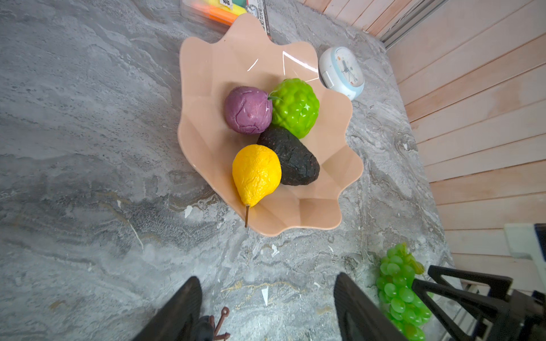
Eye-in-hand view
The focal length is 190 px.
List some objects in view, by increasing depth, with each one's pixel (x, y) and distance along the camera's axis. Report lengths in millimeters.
purple round fruit: [248, 110], 211 mm
green bumpy fruit: [296, 105], 230 mm
black avocado: [299, 166], 231 mm
pink scalloped bowl: [245, 55], 247 mm
white alarm clock: [340, 70], 357 mm

